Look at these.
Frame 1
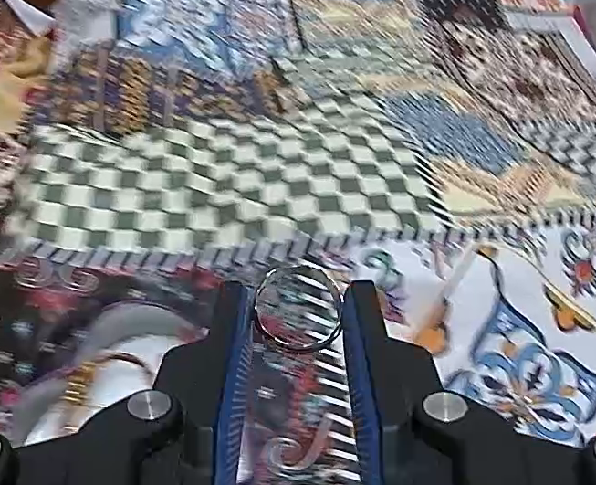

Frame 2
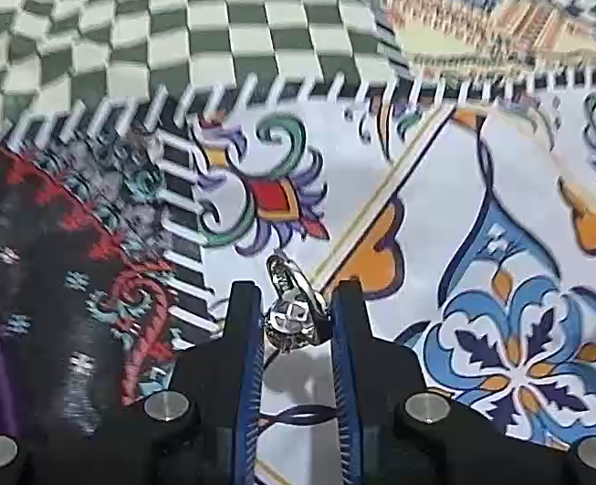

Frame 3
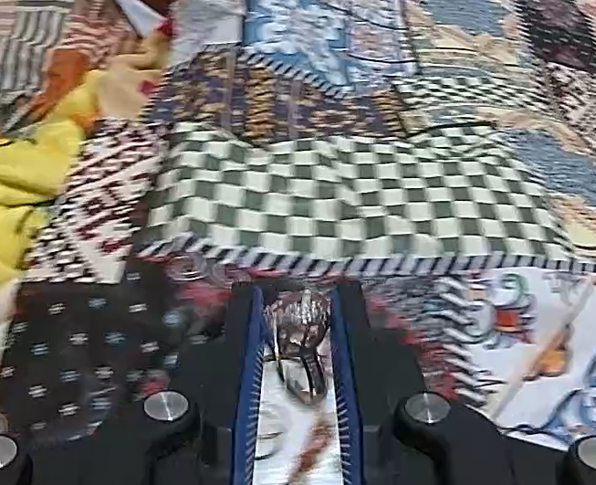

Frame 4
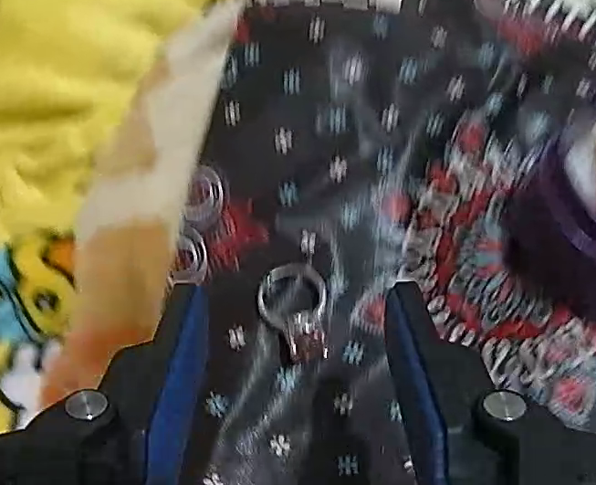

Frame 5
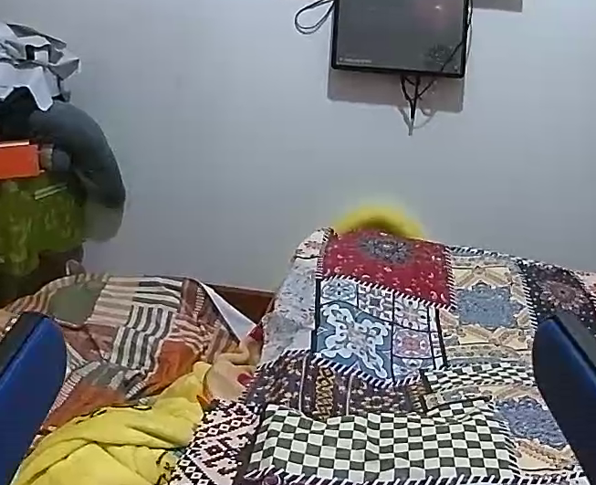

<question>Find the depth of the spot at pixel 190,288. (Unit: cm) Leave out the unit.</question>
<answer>125.3</answer>
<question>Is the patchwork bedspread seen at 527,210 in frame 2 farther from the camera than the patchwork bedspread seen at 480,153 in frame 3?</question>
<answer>No</answer>
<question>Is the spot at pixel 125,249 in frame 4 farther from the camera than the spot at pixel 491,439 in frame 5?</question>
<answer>No</answer>
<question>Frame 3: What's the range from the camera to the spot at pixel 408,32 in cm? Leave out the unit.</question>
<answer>65.3</answer>
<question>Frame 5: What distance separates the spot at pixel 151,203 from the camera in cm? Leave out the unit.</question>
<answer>188.4</answer>
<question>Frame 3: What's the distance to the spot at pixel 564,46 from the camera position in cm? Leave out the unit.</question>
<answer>69.7</answer>
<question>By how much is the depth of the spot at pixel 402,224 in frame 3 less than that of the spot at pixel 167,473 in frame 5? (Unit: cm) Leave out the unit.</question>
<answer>25.0</answer>
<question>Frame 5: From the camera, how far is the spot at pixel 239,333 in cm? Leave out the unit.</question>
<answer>122.6</answer>
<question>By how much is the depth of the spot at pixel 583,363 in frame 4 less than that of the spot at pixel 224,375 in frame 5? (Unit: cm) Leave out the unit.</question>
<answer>65.3</answer>
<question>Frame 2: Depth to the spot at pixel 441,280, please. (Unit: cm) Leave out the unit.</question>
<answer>17.3</answer>
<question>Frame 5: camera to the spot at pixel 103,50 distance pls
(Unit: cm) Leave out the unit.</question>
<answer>175.3</answer>
